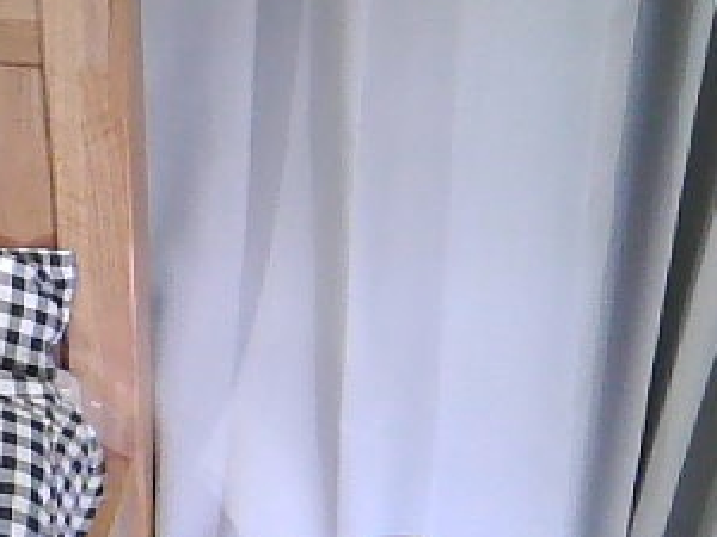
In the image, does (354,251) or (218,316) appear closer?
(354,251)

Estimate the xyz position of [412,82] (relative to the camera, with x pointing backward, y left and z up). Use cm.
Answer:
(-97.8, -4.4, 15.2)

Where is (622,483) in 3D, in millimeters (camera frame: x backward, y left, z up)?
(-1269, -284, -232)

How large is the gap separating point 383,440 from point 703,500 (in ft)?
1.509

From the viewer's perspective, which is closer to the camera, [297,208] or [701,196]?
[297,208]

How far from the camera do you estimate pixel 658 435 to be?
124.9 cm

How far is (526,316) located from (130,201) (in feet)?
1.203

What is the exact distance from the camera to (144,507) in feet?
3.520

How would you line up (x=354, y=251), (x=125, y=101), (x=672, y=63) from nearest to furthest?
(x=125, y=101) < (x=354, y=251) < (x=672, y=63)

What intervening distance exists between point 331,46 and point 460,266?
8.94 inches

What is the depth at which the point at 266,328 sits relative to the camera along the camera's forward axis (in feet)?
3.539

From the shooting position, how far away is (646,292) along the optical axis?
116.8cm

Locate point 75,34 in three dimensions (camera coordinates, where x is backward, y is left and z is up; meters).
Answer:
(-0.877, 0.206, 0.170)

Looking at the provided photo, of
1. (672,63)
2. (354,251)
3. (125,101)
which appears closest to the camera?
(125,101)

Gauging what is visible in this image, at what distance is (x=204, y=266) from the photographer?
3.504 feet

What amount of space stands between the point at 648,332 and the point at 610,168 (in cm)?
24.0

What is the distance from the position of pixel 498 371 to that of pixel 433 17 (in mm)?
322

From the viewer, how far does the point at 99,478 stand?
947 millimetres

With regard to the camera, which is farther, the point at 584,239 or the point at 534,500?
the point at 534,500

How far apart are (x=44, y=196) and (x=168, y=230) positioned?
13.7cm

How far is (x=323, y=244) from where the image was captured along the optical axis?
101.9cm

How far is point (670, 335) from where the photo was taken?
47.97 inches

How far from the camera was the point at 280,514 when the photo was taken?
43.26 inches
